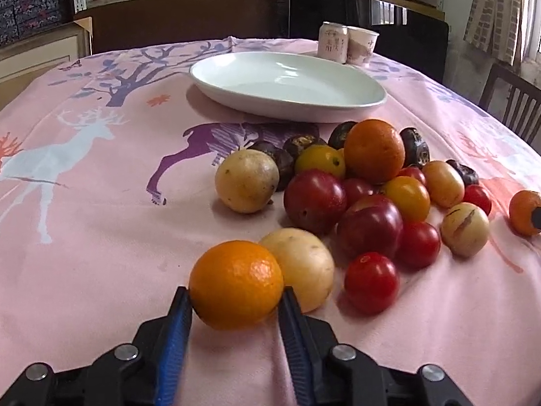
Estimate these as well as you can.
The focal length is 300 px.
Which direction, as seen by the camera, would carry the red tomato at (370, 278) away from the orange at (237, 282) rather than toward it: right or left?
Right.

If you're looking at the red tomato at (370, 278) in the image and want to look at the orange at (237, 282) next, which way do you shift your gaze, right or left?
Left.

